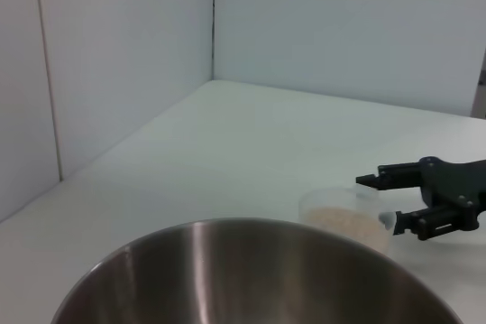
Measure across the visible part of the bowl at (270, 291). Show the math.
Actual span ≈ 20.8 cm
Edges: (71, 291), (430, 291)
Apparent span = 430 - 71 = 359 px
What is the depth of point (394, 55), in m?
0.79
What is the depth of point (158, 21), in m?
0.73
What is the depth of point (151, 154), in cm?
67.4
